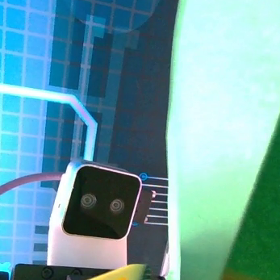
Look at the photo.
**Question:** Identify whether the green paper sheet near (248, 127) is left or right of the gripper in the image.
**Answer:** Right.

